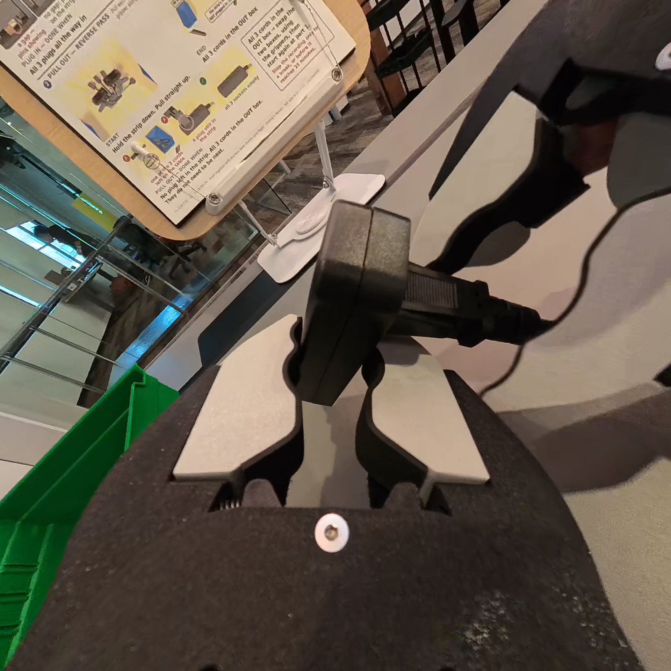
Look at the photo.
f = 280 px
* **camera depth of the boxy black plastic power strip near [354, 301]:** 7.3cm
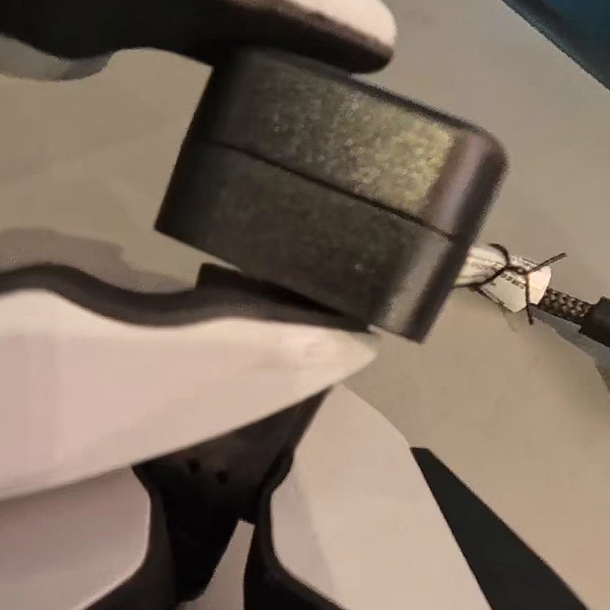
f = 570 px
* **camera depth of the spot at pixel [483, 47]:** 33.3cm
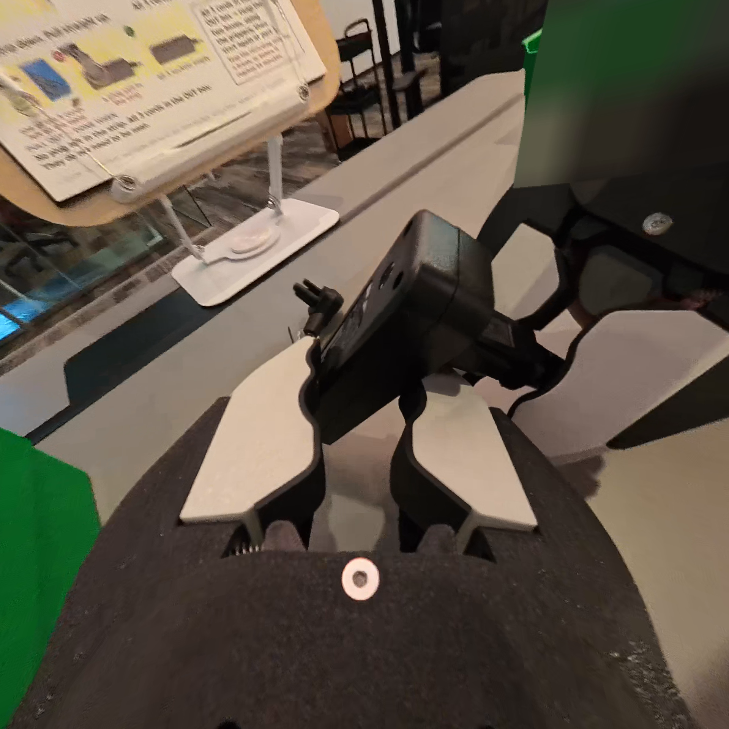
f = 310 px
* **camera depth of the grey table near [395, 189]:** 44.4cm
